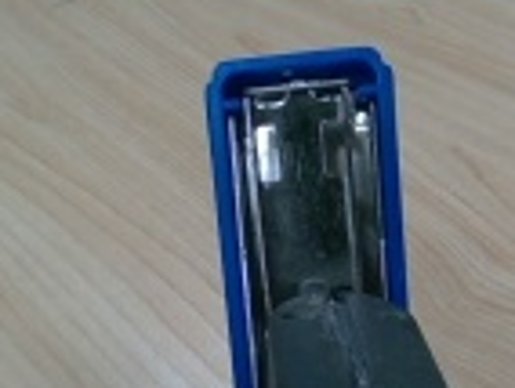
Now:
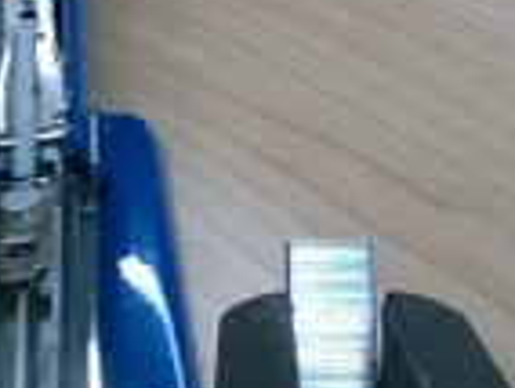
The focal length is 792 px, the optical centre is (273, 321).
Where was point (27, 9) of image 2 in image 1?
out of view
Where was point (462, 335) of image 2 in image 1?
on the gripper
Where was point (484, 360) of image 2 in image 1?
on the gripper
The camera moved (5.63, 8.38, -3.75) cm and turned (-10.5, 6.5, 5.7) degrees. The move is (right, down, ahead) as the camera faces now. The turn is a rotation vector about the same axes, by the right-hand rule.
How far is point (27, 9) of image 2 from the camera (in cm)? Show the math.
Match in image 1: out of view, so can't triangulate
Depth by eye ~ 18.6 cm
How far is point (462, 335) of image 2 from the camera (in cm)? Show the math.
Match in image 1: it moves with the camera, so can't triangulate
Depth by eye ~ 8.6 cm
